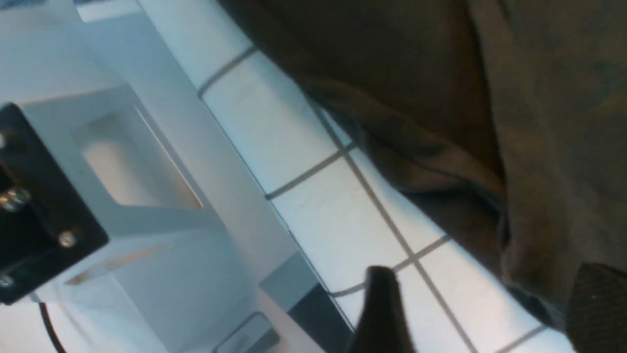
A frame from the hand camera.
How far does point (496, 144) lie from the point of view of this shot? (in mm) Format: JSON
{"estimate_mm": 168}

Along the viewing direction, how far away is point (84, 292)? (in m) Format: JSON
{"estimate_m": 0.323}

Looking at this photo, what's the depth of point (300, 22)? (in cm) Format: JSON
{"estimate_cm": 17.0}

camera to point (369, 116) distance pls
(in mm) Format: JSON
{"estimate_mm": 166}

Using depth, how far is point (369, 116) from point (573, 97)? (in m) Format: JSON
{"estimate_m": 0.075}

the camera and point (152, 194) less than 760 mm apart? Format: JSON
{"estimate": true}

